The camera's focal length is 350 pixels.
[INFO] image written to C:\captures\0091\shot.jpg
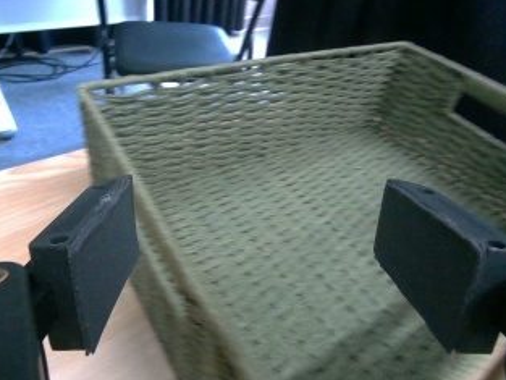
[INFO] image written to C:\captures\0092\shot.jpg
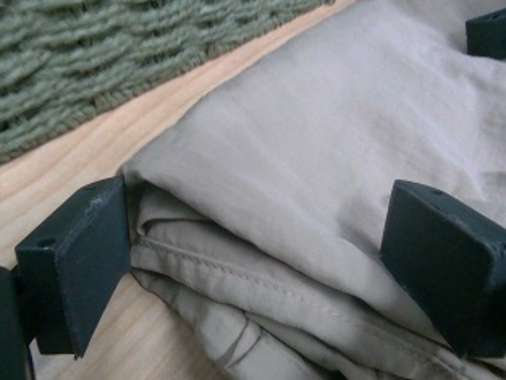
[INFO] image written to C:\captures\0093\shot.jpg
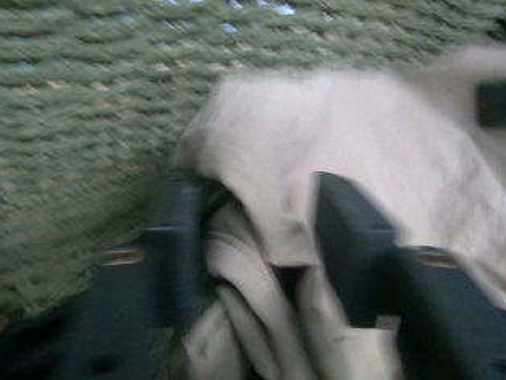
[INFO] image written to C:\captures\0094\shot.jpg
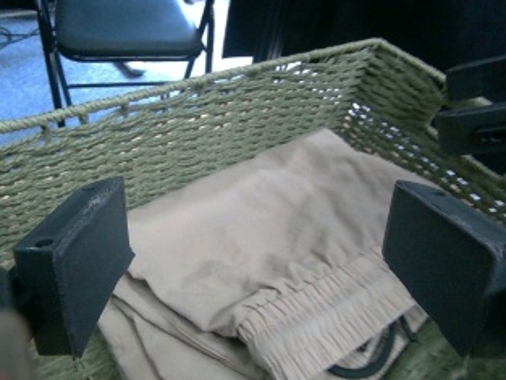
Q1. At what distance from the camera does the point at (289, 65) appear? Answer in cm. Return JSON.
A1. {"estimate_cm": 30}

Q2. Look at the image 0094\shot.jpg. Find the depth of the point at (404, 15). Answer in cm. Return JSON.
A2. {"estimate_cm": 114}

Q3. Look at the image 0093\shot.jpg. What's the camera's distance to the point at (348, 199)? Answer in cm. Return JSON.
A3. {"estimate_cm": 9}

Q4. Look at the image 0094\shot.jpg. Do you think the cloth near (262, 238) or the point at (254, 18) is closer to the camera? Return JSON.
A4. {"estimate": "cloth near (262, 238)"}

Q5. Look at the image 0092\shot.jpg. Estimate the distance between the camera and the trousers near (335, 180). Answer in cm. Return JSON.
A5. {"estimate_cm": 11}

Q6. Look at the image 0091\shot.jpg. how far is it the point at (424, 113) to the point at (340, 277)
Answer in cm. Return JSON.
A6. {"estimate_cm": 25}

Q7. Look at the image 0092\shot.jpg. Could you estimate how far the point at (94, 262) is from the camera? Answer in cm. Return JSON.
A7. {"estimate_cm": 7}

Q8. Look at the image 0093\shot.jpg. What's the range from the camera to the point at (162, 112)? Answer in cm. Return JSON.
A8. {"estimate_cm": 16}

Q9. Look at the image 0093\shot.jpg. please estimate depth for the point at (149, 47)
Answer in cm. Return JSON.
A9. {"estimate_cm": 13}

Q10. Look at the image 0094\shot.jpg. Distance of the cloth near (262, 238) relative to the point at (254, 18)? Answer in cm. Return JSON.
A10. {"estimate_cm": 126}

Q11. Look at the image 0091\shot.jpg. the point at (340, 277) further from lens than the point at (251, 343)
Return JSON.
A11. {"estimate": true}

